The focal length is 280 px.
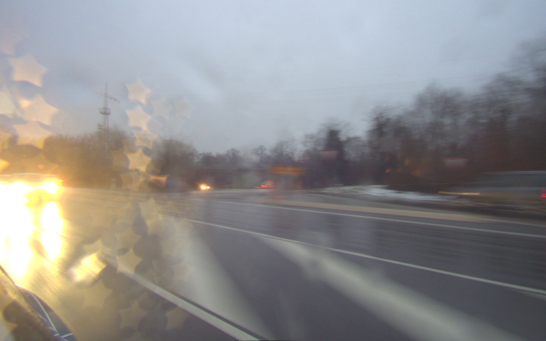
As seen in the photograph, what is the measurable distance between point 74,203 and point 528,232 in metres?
20.2

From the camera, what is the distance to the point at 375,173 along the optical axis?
129 feet

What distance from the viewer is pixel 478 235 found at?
6.91 metres

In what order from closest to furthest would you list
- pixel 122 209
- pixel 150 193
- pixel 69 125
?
pixel 69 125
pixel 122 209
pixel 150 193

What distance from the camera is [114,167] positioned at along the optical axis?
43445 millimetres

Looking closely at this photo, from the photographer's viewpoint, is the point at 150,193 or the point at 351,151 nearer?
the point at 351,151

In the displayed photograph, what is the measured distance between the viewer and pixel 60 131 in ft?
10.9

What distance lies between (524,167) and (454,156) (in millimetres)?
4706

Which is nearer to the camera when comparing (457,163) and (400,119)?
(457,163)

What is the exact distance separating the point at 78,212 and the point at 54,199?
19.1 feet

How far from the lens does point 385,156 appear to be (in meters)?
39.0

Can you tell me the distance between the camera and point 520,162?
1741 cm

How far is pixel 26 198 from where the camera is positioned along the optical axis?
15559 millimetres

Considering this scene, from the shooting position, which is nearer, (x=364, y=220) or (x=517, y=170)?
(x=364, y=220)

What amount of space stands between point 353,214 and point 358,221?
1.55 meters

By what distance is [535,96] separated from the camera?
26.9 m

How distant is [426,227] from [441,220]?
0.55 metres

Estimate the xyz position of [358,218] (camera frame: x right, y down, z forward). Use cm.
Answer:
(330, 174, 1047)

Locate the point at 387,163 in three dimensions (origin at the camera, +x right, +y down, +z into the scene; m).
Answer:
(16.18, -0.74, 38.66)

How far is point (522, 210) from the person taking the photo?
10.5 m

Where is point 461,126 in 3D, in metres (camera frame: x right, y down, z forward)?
(11.41, -2.46, 16.79)

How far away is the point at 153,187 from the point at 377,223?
34.3 meters

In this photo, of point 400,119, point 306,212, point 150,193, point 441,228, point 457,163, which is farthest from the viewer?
point 150,193
